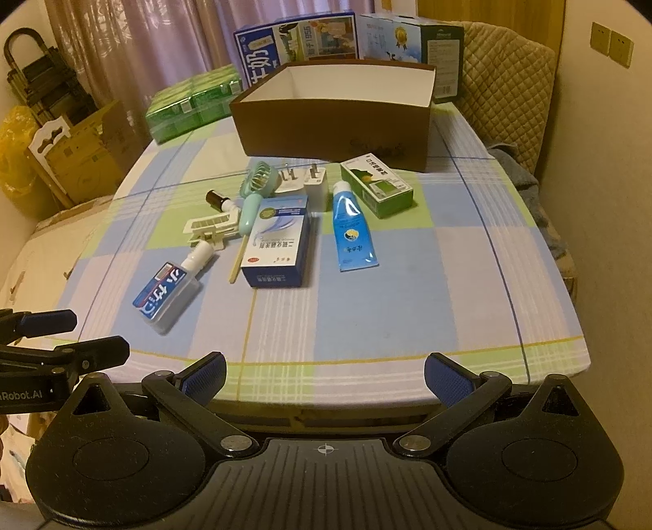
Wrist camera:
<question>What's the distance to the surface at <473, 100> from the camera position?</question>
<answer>703 mm</answer>
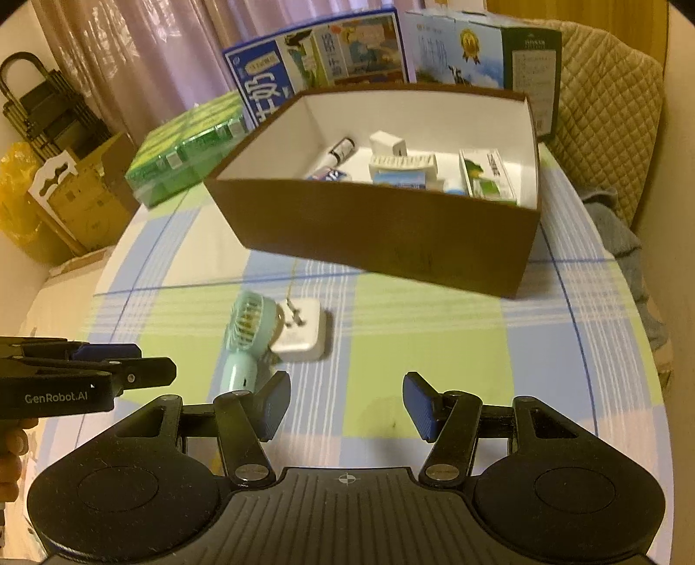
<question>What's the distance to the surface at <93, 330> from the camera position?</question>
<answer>412 mm</answer>
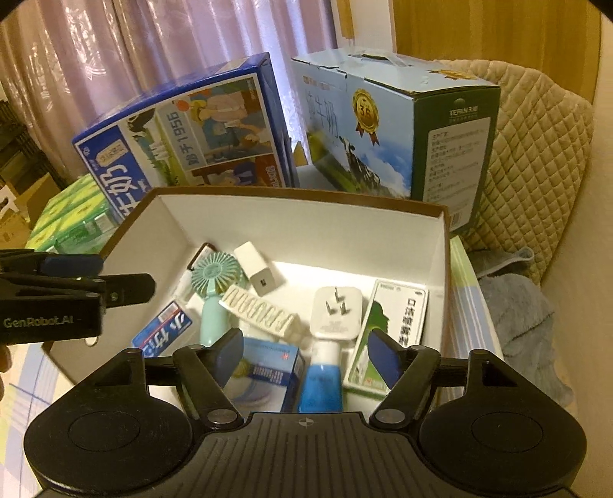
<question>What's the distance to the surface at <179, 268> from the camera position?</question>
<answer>386 mm</answer>
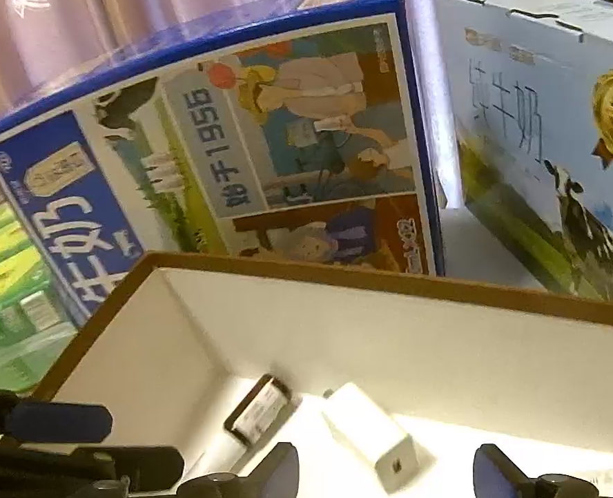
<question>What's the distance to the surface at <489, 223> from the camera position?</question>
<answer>415 mm</answer>
